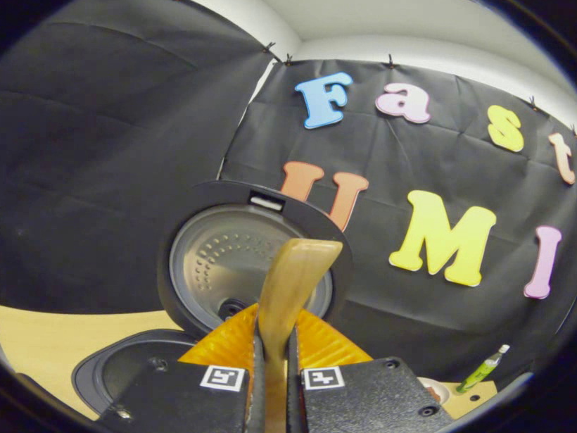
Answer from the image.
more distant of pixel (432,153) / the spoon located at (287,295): pixel (432,153)
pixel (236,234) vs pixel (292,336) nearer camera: pixel (292,336)
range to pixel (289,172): 81 cm
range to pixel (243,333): 10 cm
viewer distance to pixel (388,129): 76 cm
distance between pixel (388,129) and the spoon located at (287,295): 88 cm
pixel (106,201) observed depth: 80 cm
